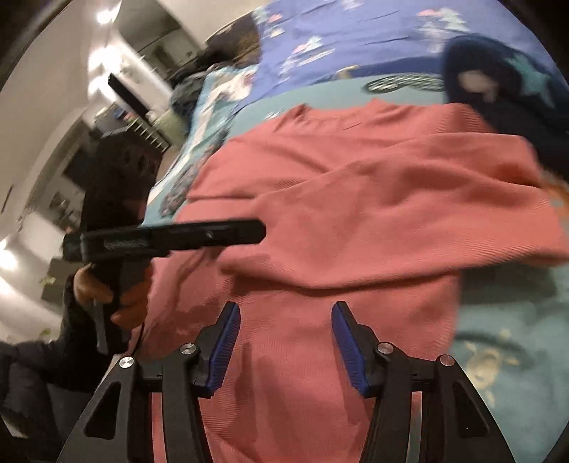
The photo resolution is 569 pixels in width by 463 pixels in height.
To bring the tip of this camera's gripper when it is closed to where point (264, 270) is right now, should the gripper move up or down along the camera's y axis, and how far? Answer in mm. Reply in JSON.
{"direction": "up", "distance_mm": 22}

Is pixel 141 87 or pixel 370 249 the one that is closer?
pixel 370 249

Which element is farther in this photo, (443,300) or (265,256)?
(265,256)

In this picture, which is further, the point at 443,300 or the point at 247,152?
the point at 247,152

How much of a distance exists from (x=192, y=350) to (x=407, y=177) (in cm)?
16.5

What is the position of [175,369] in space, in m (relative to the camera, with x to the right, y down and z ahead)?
(-0.040, 0.043, 0.064)

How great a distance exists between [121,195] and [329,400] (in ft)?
0.64

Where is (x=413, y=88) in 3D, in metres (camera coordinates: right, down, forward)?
(0.187, -0.236, 0.213)

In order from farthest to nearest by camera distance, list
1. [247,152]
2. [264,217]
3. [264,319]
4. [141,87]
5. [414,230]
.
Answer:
1. [141,87]
2. [247,152]
3. [264,217]
4. [264,319]
5. [414,230]

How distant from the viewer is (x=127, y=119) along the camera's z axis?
8.837 feet

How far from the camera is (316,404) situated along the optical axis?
0.10 metres

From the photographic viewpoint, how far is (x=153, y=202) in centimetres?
78.2

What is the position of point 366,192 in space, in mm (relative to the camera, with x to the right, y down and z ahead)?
(59, -43, 149)

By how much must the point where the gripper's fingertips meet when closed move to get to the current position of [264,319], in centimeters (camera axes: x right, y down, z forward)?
(-1.6, 1.1, 1.8)

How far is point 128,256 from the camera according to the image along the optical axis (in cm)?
9.4

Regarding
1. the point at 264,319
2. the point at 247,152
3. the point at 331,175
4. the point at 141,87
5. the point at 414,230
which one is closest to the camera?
the point at 414,230

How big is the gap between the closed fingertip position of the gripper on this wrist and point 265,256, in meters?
0.05

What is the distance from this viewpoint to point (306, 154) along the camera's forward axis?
0.733 ft

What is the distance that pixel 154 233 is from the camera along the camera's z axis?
0.10 metres

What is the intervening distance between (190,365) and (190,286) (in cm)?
14.7

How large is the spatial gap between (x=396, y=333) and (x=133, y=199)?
211mm

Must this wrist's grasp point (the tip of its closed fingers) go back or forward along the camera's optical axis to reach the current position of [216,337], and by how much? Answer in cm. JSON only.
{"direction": "back", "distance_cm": 4.3}

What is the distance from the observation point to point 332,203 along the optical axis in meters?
0.16

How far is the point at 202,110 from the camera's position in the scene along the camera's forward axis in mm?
905

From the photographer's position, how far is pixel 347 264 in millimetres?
136

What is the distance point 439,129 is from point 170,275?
1.044ft

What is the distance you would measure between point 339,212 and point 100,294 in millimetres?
189
